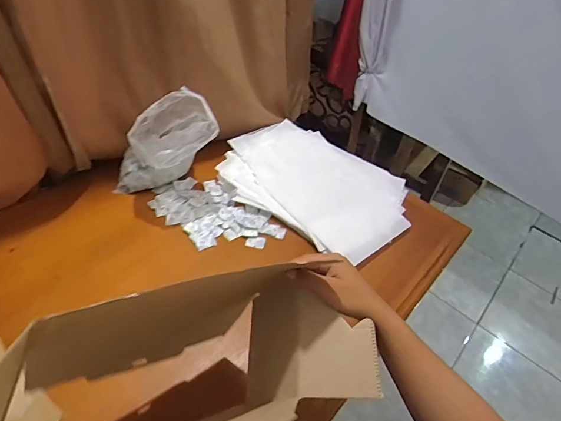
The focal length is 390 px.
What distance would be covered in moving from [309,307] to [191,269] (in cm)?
39.1

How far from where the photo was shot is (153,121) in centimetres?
84.8

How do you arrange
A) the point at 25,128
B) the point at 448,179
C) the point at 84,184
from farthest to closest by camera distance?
the point at 448,179 → the point at 84,184 → the point at 25,128

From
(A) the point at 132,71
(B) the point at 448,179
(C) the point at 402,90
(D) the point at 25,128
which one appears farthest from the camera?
(B) the point at 448,179

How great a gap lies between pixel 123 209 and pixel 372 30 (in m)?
0.826

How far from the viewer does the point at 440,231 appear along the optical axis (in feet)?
2.858

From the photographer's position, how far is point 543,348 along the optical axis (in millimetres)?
1425

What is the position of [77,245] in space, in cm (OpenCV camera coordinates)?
(-42.0, 7.2, 79.9)

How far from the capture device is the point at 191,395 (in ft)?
1.994

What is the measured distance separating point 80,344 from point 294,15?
38.23 inches

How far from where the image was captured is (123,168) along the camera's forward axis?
885 millimetres

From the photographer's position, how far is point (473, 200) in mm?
1915

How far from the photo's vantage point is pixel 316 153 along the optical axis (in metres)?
1.027

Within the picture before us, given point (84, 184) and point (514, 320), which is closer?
point (84, 184)

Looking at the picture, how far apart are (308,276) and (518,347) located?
136.9cm

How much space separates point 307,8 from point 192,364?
0.946 m

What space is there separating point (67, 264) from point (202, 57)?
502mm

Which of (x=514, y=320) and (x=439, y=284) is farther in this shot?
(x=439, y=284)

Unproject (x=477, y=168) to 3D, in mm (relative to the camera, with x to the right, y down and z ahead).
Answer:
(587, -125, 1153)

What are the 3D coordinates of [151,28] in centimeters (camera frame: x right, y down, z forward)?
(-25.3, -35.7, 75.3)

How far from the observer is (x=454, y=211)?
2.054 meters

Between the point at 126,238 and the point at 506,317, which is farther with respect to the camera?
the point at 506,317

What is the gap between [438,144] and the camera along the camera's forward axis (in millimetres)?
1198
